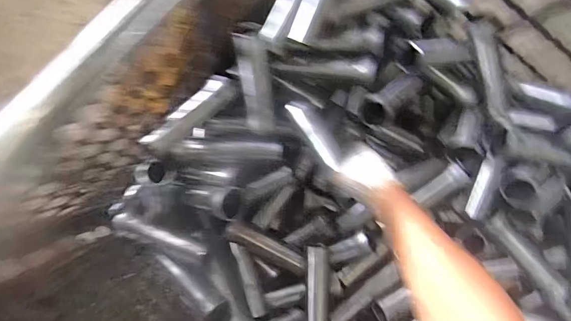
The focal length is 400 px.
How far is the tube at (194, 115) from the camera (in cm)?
71.4
